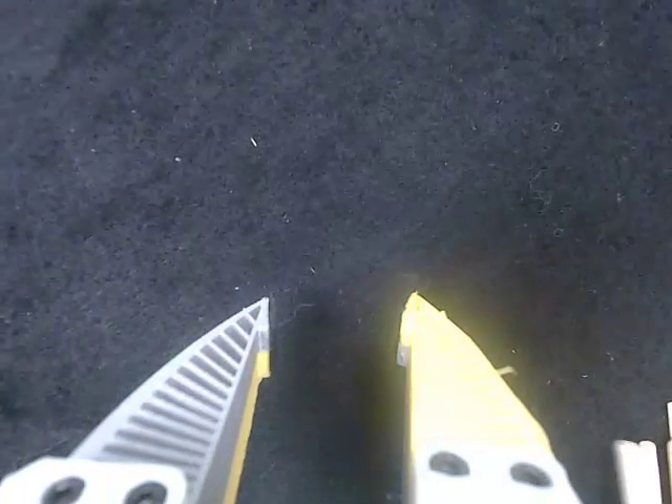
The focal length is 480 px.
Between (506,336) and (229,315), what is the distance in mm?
91

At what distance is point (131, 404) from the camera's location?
0.288 feet

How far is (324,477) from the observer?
155 mm

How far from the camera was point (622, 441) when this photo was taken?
6.43 inches

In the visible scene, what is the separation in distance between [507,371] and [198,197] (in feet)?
0.376

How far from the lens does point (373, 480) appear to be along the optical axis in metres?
0.157

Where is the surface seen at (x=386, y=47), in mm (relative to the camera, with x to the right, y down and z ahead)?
(20, -62, 149)

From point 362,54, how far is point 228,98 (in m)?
0.044

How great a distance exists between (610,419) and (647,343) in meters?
0.028

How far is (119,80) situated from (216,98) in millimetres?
29

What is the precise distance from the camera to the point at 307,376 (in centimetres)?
15.3

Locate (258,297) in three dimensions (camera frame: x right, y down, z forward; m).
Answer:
(-0.021, 0.017, 0.151)

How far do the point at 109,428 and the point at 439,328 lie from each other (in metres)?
0.073

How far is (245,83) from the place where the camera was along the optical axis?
147 mm

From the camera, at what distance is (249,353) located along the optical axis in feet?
0.348

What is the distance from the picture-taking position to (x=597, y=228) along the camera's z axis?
0.158 metres

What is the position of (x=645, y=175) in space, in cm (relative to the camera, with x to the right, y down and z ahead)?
(10.6, -2.3, 15.8)

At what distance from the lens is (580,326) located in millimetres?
160
